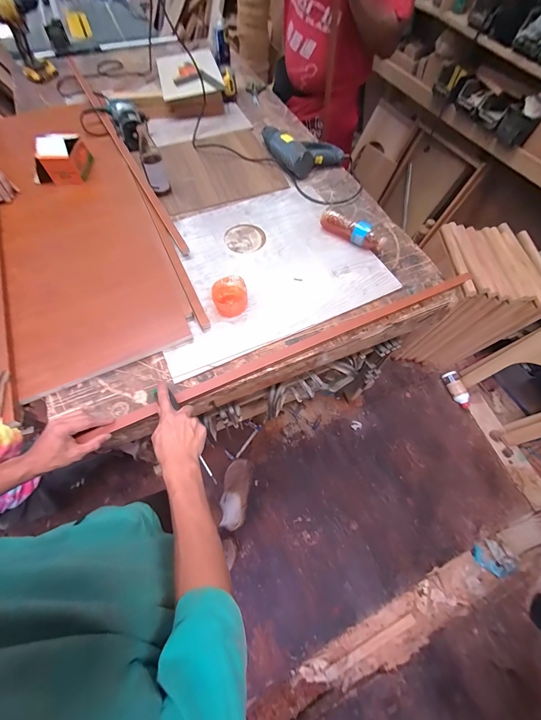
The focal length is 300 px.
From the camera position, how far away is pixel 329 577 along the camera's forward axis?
1.159 m

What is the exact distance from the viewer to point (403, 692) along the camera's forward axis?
1034mm

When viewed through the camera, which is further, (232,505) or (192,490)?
(232,505)

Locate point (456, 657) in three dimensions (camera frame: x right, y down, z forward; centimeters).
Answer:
(67.2, 107.8, 107.4)

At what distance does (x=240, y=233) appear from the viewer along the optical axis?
0.834m

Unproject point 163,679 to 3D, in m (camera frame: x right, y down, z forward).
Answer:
(-0.103, 0.309, 0.286)

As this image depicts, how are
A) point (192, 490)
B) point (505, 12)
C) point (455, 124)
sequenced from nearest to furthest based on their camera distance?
1. point (192, 490)
2. point (505, 12)
3. point (455, 124)

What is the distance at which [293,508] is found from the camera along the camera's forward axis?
1.264 m

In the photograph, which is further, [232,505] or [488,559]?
[488,559]

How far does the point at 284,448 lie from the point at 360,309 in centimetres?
85.2

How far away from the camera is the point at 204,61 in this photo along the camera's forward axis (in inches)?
43.60

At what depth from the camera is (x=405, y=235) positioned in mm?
834

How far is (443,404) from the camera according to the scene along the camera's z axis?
1469 millimetres

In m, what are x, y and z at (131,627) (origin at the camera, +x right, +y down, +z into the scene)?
(-0.159, 0.306, 0.340)

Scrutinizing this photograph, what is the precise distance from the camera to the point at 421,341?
4.704 ft

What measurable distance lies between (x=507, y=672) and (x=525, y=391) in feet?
4.456

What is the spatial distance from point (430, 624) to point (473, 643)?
0.148 metres

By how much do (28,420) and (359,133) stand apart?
2462mm

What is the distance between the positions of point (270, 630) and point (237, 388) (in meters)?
1.028

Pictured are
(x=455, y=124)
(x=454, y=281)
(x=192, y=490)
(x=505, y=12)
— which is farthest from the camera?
(x=455, y=124)

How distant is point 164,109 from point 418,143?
1382 millimetres

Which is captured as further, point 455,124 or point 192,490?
point 455,124

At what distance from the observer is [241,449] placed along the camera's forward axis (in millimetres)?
1348
